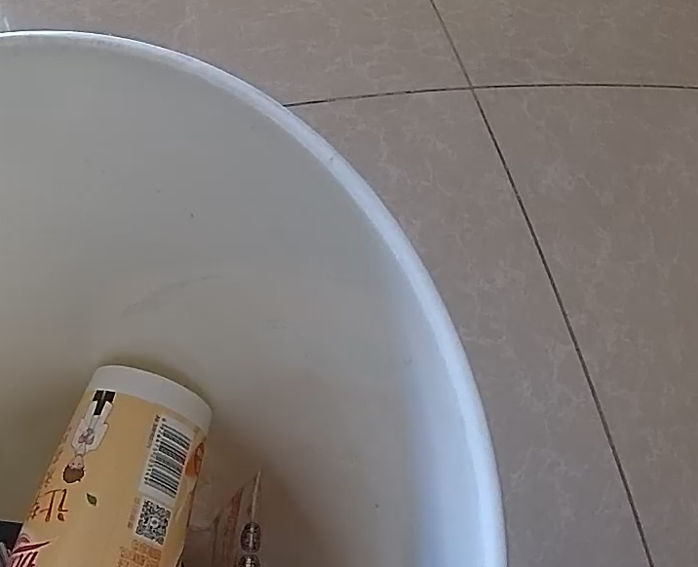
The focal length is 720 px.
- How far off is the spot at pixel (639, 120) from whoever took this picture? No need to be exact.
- 0.52m
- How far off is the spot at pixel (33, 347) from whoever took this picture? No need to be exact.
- 0.25m
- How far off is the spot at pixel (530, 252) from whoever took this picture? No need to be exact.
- 0.45m
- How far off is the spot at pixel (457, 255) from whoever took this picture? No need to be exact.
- 0.45m
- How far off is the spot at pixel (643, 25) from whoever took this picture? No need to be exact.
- 0.59m
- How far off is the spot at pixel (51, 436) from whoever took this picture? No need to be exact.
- 0.28m
